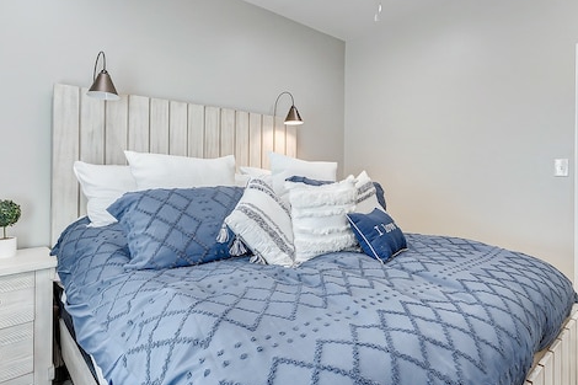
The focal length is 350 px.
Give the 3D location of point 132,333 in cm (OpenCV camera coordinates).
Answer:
(-43, 38, 97)

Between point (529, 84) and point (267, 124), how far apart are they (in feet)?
6.91

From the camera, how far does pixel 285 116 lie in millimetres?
3410

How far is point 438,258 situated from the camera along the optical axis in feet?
5.35

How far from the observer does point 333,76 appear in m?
3.88

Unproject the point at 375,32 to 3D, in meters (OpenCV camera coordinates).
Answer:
(0.91, -1.68, 3.67)

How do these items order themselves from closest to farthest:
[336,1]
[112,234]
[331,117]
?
[112,234], [336,1], [331,117]

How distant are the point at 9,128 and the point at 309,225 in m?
1.77

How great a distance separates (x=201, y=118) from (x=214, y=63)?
52 cm

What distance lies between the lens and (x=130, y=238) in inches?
57.4

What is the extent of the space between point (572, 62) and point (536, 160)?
0.73 metres

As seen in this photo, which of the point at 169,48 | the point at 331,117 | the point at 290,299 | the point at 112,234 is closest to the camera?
the point at 290,299

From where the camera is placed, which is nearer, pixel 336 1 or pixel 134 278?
pixel 134 278

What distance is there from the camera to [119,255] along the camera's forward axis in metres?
1.48

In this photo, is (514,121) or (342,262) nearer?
(342,262)

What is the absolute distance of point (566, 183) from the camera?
2.66 m

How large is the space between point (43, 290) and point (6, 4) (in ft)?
5.24

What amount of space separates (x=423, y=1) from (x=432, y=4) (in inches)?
4.2

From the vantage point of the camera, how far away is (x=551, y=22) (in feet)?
8.72

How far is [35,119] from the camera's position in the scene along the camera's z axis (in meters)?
2.01

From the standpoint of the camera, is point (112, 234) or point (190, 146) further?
point (190, 146)

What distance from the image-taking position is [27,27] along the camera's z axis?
6.39ft

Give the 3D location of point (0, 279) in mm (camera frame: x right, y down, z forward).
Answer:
(-1324, 398, 1600)
